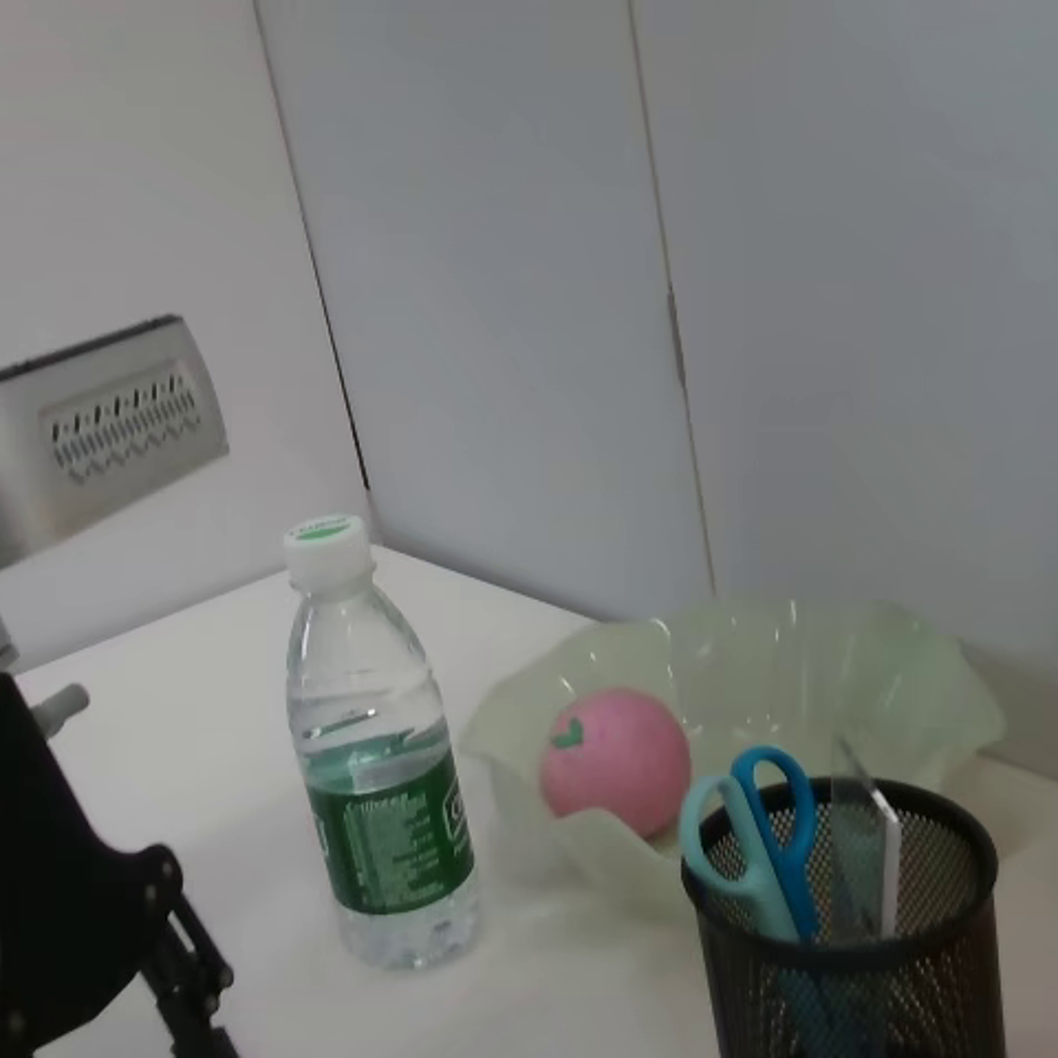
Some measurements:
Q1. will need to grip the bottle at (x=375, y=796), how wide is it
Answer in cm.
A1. 5.8 centimeters.

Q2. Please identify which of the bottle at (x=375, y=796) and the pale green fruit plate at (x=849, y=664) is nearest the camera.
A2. The bottle.

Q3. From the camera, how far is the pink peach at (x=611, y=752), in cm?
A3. 55.4 centimeters.

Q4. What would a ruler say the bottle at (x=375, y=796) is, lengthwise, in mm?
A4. 181 millimeters.

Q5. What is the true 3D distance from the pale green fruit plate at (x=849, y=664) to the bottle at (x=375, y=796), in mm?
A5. 240 millimeters.

